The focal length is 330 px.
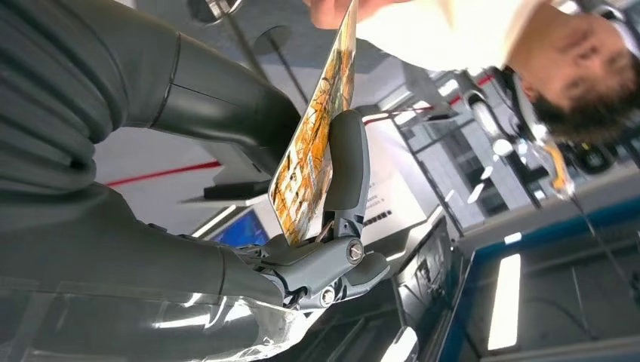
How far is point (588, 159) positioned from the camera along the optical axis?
1.549m

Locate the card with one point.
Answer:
(313, 143)
